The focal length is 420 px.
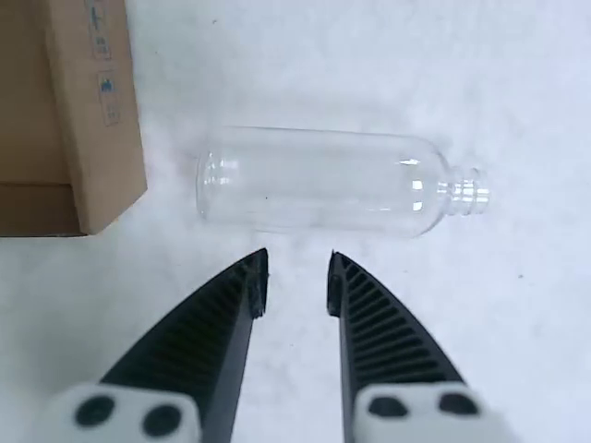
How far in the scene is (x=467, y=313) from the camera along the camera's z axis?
8.46 inches

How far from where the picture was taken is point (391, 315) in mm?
109

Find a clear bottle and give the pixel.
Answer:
(323, 181)

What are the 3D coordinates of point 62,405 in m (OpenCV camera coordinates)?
(-0.042, 0.032, 0.072)

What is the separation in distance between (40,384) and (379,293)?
22.7 centimetres

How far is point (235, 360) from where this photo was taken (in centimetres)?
10.4

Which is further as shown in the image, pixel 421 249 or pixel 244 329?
pixel 421 249

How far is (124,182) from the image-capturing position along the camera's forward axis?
173mm

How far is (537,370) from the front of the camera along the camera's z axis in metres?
0.227

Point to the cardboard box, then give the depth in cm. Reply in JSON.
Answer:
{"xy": [92, 112], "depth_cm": 14.6}

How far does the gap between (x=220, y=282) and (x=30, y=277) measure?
15.1 cm

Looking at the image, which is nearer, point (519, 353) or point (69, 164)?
point (69, 164)

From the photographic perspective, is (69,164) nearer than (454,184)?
Yes

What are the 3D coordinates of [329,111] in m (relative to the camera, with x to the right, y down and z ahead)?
(0.012, -0.050, 0.190)

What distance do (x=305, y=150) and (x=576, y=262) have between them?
0.469 feet

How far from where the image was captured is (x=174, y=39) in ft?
0.598

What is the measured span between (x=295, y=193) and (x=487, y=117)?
0.302 ft

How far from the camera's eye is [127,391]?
3.00 inches

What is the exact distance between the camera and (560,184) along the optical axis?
19.1 centimetres
